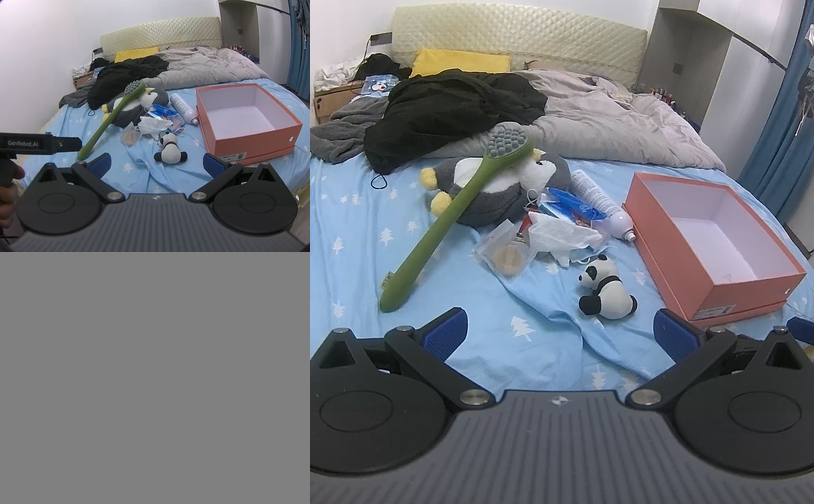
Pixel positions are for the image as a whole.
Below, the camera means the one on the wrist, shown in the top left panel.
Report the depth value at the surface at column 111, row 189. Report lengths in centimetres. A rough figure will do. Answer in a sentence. The camera is separated from the surface at column 111, row 189 by 6 centimetres.
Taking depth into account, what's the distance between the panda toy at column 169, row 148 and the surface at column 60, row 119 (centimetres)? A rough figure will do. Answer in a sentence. The actual distance between the panda toy at column 169, row 148 and the surface at column 60, row 119 is close to 82 centimetres.
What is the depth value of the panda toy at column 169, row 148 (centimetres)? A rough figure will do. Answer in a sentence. Looking through the camera, the panda toy at column 169, row 148 is about 42 centimetres away.
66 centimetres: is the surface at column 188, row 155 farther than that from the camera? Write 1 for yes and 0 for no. 0
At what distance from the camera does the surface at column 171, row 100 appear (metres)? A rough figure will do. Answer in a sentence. The range from the camera to the surface at column 171, row 100 is 0.71 metres.
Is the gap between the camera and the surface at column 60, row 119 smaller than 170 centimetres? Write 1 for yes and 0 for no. 1
